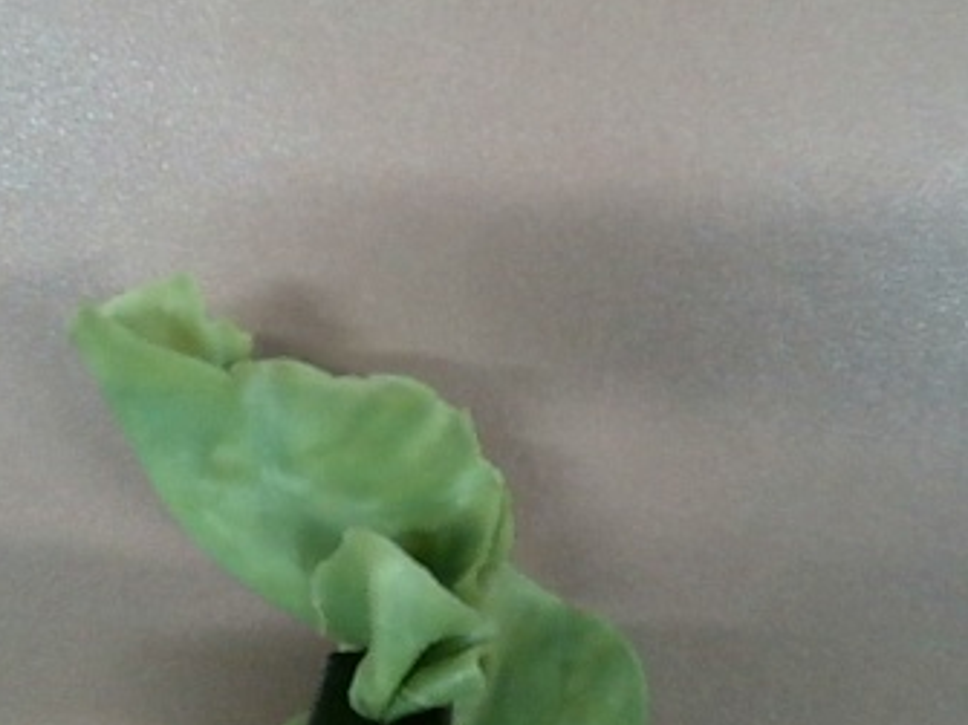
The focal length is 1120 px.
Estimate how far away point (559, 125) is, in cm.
17.6
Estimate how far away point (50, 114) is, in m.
0.172
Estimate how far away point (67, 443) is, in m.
0.177
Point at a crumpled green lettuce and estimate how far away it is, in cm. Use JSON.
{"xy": [348, 506], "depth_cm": 15.5}
